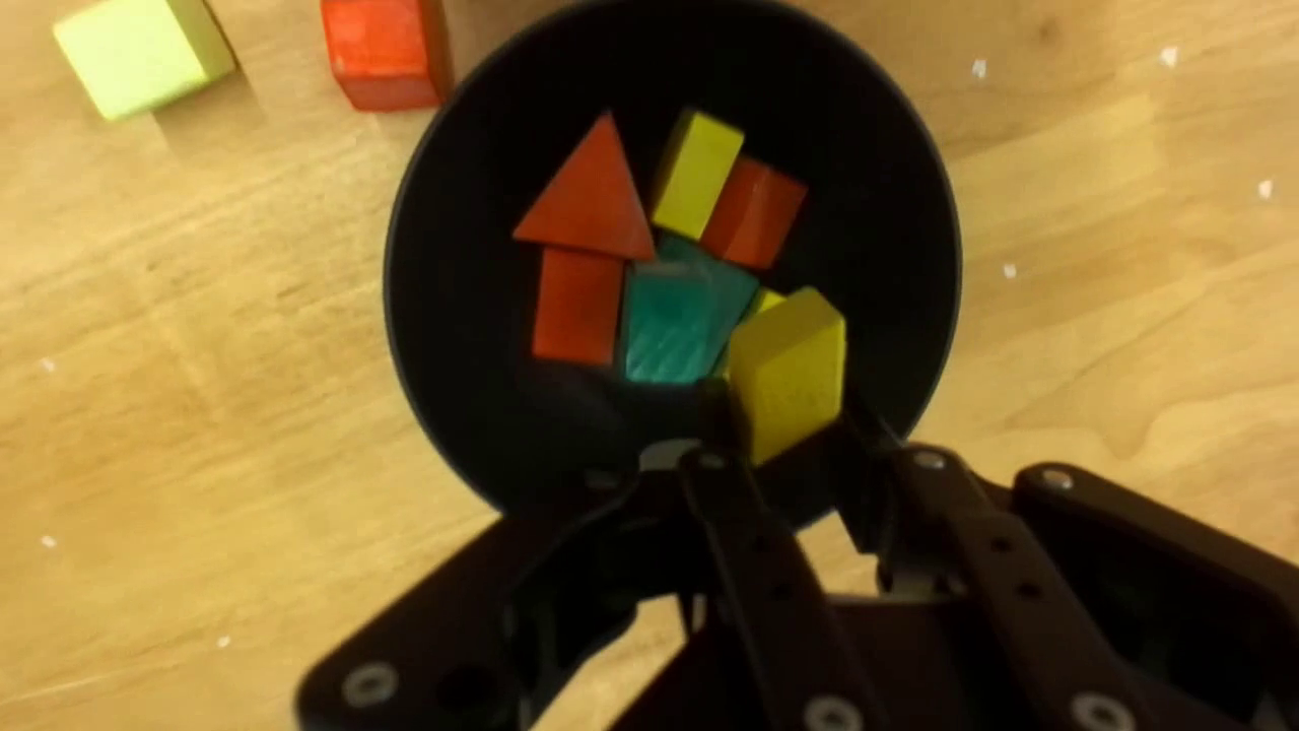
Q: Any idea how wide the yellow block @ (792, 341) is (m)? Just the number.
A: 0.021
